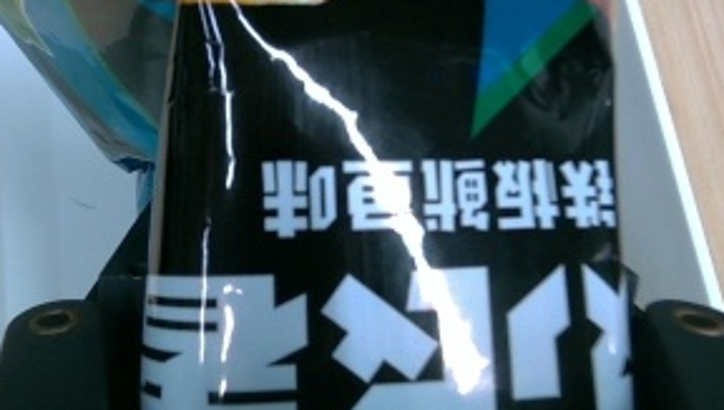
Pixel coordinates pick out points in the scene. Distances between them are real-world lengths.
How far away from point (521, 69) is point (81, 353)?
0.206ft

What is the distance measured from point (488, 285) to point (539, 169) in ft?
0.047

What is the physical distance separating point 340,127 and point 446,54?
15mm

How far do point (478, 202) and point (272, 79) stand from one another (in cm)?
2.7

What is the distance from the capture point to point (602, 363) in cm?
6.7

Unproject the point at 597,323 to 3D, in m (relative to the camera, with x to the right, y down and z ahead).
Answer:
(0.027, 0.013, 0.066)

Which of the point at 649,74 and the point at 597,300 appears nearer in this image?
the point at 597,300

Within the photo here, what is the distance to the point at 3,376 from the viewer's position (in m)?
0.059

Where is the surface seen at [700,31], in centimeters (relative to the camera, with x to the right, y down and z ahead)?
(17.8, -9.3, 30.9)

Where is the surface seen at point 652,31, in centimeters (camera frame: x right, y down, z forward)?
(14.7, -8.9, 29.4)

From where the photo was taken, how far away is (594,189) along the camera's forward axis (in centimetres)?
6.7

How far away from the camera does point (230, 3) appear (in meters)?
0.058

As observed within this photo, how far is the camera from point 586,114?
0.066 m

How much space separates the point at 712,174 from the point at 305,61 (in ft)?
0.957

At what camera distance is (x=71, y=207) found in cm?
16.7

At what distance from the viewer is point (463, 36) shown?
0.208 feet

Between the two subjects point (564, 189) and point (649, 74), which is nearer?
point (564, 189)

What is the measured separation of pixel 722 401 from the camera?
0.065m

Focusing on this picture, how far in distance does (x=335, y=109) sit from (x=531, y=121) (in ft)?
0.074

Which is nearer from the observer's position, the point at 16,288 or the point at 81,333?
the point at 81,333

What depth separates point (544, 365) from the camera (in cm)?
6.5
